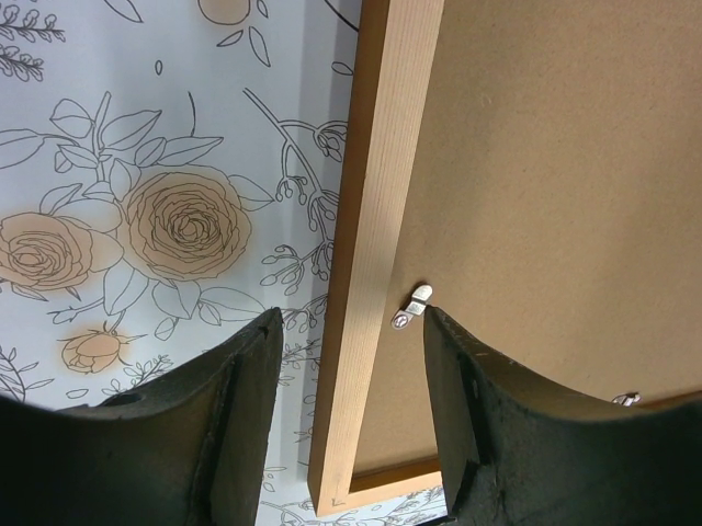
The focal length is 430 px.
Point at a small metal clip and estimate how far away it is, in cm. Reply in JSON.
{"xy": [403, 317], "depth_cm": 17.6}
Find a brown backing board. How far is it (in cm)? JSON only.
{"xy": [552, 224], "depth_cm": 17.6}
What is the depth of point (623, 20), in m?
0.141
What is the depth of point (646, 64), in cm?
15.3
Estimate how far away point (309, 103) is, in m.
0.128
